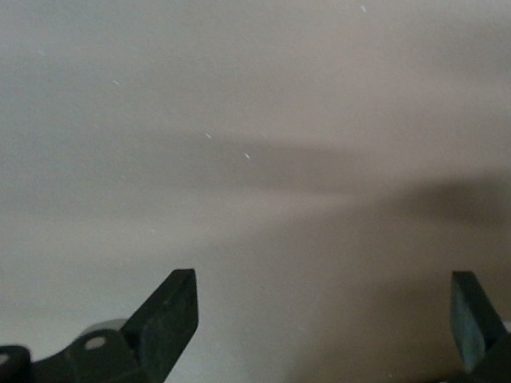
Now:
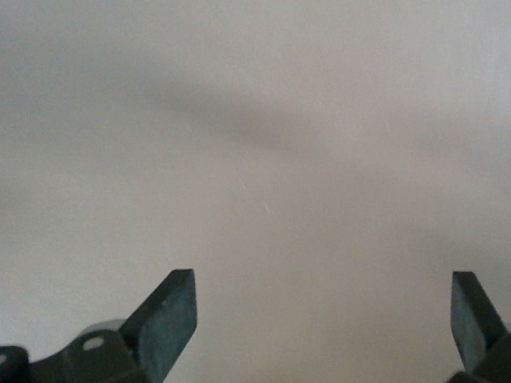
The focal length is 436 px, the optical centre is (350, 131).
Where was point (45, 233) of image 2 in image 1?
[19, 249]
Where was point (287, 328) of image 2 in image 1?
[322, 290]
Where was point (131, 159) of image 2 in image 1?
[70, 140]
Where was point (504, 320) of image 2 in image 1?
out of view
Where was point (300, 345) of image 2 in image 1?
[345, 306]
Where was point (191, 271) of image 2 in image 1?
on the gripper
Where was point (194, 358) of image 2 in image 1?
[232, 346]
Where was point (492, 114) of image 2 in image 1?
out of view
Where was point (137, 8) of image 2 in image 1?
out of view
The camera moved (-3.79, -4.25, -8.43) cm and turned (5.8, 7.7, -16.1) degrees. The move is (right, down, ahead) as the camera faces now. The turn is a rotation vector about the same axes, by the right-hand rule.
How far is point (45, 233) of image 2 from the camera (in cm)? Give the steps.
In image 1: (19, 249)
Lens distortion: small
With the camera's turn undone = (19, 249) rotated by (-5.8, -7.7, 16.1) degrees = (-125, 194)
Disparity in x = -125 - 45 = -170 px
Pixels from centre = -125 - 350 = -475 px
Depth = (focal length · move right - pixels from centre · move ahead) / disparity = (436 · (-3.79) - (-475) · (-8.43)) / (-170) = (-1652.44 - 4004.25) / (-170) = -5656.69 / (-170) = 33.3 cm
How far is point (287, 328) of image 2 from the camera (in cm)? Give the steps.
In image 1: (322, 290)
Lens distortion: small
With the camera's turn undone = (322, 290) rotated by (-5.8, -7.7, 16.1) degrees = (208, 323)
Disparity in x = 208 - 287 = -79 px
Pixels from centre = 208 - 350 = -142 px
Depth = (focal length · move right - pixels from centre · move ahead) / disparity = (436 · (-3.79) - (-142) · (-8.43)) / (-79) = (-1652.44 - 1197.06) / (-79) = -2849.5 / (-79) = 36.1 cm
